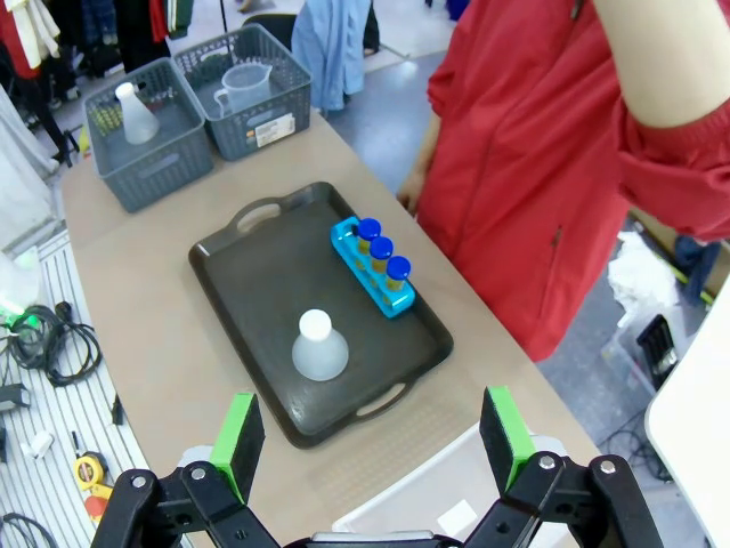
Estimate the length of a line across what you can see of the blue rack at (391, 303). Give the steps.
Real span ~ 17.3 cm
Edge pixels: (338, 223), (405, 310)
Apparent span = sqrt((405 - 338)**2 + (310 - 223)**2) = 110 px
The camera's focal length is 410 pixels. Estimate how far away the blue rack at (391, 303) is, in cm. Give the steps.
Depth = focal length * real span / apparent span = 410 * 17.3 / 110 = 64.5 cm
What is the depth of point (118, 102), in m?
0.767
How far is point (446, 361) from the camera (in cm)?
62.7
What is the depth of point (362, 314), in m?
0.652
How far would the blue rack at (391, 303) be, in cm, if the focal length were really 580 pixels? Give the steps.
Depth = focal length * real span / apparent span = 580 * 17.3 / 110 = 91.2 cm
